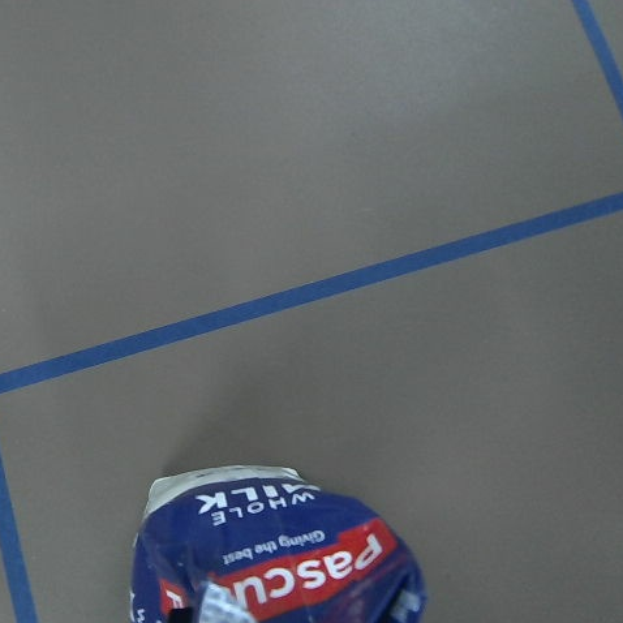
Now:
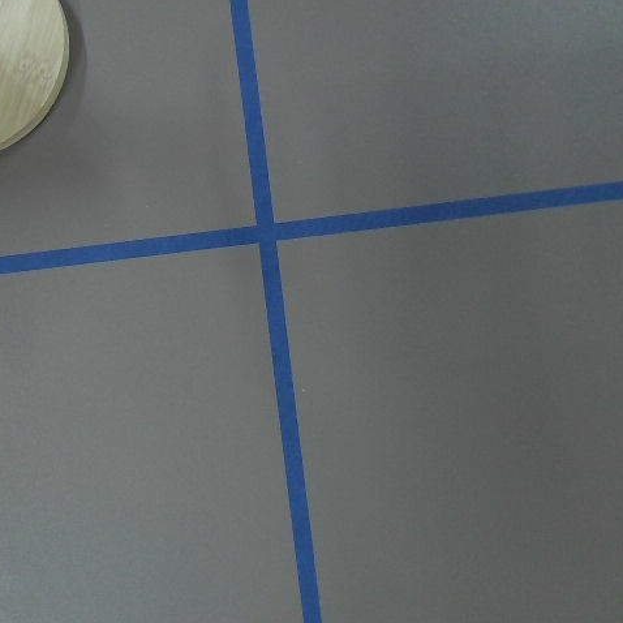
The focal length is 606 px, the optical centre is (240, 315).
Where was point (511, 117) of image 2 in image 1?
[213, 233]
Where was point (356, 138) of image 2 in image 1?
[60, 277]
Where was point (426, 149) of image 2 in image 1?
[134, 276]
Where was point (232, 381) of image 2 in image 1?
out of view
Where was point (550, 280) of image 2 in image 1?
[280, 389]
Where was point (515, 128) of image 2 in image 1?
[219, 242]
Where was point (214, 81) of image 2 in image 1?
out of view
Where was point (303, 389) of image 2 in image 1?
[34, 557]
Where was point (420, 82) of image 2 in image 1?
[118, 212]
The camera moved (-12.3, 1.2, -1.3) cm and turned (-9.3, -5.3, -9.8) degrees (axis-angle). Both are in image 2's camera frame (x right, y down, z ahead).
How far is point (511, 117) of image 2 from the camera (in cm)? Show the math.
In image 1: (213, 233)
Lens distortion: small
Without the rotation = (213, 233) rotated by (9.3, 5.3, 9.8) degrees = (293, 131)
Shift in x = 293 - 511 = -218 px
Pixels from centre = 293 - 240 = 53 px
Depth = (focal length · move right - pixels from centre · move ahead) / shift = (606 · (-12.3) - 53 · (-1.3)) / (-218) = (-7453.8 - (-68.9)) / (-218) = -7384.9 / (-218) = 33.9 cm
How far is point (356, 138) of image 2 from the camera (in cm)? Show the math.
In image 1: (60, 277)
Lens distortion: small
Without the rotation = (60, 277) rotated by (9.3, 5.3, 9.8) degrees = (133, 153)
Shift in x = 133 - 356 = -223 px
Pixels from centre = 133 - 240 = -107 px
Depth = (focal length · move right - pixels from centre · move ahead) / shift = (606 · (-12.3) - (-107) · (-1.3)) / (-223) = (-7453.8 - 139.1) / (-223) = -7592.9 / (-223) = 34.0 cm
